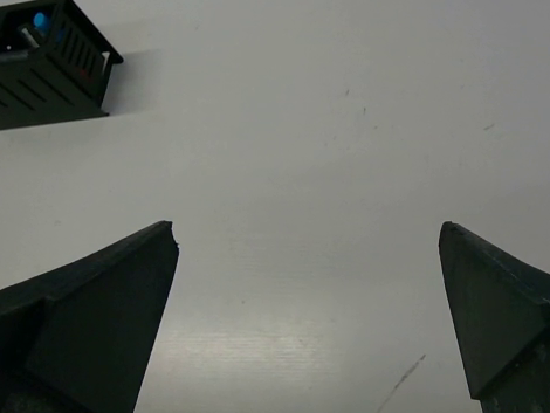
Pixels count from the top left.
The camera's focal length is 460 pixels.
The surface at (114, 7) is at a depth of 778 mm.
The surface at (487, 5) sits 564 mm from the camera.
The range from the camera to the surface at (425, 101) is 535 mm.
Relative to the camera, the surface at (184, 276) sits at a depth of 539 mm.
